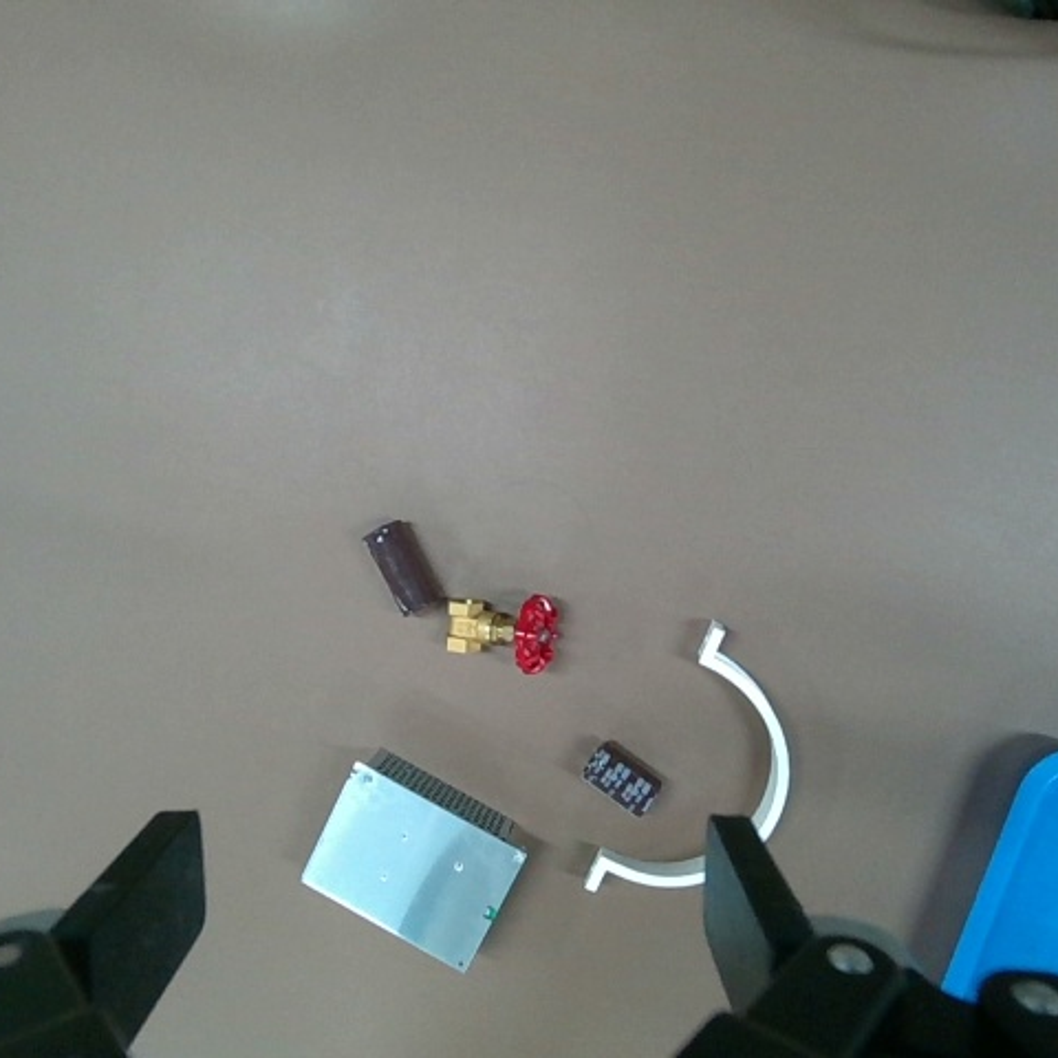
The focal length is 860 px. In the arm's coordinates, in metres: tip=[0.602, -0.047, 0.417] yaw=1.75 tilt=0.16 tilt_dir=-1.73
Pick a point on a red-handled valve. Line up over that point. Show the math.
Red-handled valve: pixel (536, 622)
Going straight down, the gripper lands at: (585, 605)
Offset right in the picture ~ -0.029 m
Offset up in the picture ~ -0.006 m
Picture right, in the arm's axes = (cos(yaw), sin(yaw)) = (cos(1.75), sin(1.75)) = (-0.178, 0.984)
Picture up, in the arm's axes = (-sin(yaw), cos(yaw)) = (-0.984, -0.178)
Move = offset right * picture right + offset up * picture up = -0.029 * (-0.178, 0.984) + (-0.006) * (-0.984, -0.178) = (0.011, -0.027) m
Goal = tip + move = (0.602, -0.047) + (0.011, -0.027) = (0.613, -0.074) m
Distance to move = sqrt(0.011**2 + (-0.027)**2) = 0.029 m
Lined up to begin with (within 0.02 m)? 0.029 >= 0.02, so no
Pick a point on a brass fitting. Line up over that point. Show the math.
Brass fitting: pixel (479, 627)
Going straight down, the gripper lands at: (585, 605)
Offset right in the picture ~ -0.069 m
Offset up in the picture ~ -0.011 m
Picture right, in the arm's axes = (cos(yaw), sin(yaw)) = (cos(1.75), sin(1.75)) = (-0.178, 0.984)
Picture up, in the arm's axes = (-sin(yaw), cos(yaw)) = (-0.984, -0.178)
Move = offset right * picture right + offset up * picture up = -0.069 * (-0.178, 0.984) + (-0.011) * (-0.984, -0.178) = (0.023, -0.066) m
Goal = tip + move = (0.602, -0.047) + (0.023, -0.066) = (0.625, -0.113) m
Distance to move = sqrt(0.023**2 + (-0.066)**2) = 0.070 m
Lined up to begin with (within 0.02 m)? 0.070 >= 0.02, so no
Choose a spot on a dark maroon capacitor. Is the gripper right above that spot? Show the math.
Dark maroon capacitor: pixel (395, 549)
Going straight down, the gripper lands at: (585, 605)
Offset right in the picture ~ -0.125 m
Offset up in the picture ~ 0.041 m
Picture right, in the arm's axes = (cos(yaw), sin(yaw)) = (cos(1.75), sin(1.75)) = (-0.178, 0.984)
Picture up, in the arm's axes = (-sin(yaw), cos(yaw)) = (-0.984, -0.178)
Move = offset right * picture right + offset up * picture up = -0.125 * (-0.178, 0.984) + 0.041 * (-0.984, -0.178) = (-0.018, -0.130) m
Goal = tip + move = (0.602, -0.047) + (-0.018, -0.130) = (0.584, -0.177) m
Distance to move = sqrt((-0.018)**2 + (-0.130)**2) = 0.131 m
Lined up (within 0.02 m)? 0.131 >= 0.02, so no
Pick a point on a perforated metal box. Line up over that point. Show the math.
Perforated metal box: pixel (419, 858)
Going straight down, the gripper lands at: (585, 605)
Offset right in the picture ~ -0.111 m
Offset up in the picture ~ -0.166 m
Picture right, in the arm's axes = (cos(yaw), sin(yaw)) = (cos(1.75), sin(1.75)) = (-0.178, 0.984)
Picture up, in the arm's axes = (-sin(yaw), cos(yaw)) = (-0.984, -0.178)
Move = offset right * picture right + offset up * picture up = -0.111 * (-0.178, 0.984) + (-0.166) * (-0.984, -0.178) = (0.183, -0.080) m
Goal = tip + move = (0.602, -0.047) + (0.183, -0.080) = (0.785, -0.127) m
Distance to move = sqrt(0.183**2 + (-0.080)**2) = 0.200 m
Lined up to begin with (within 0.02 m)? 0.200 >= 0.02, so no
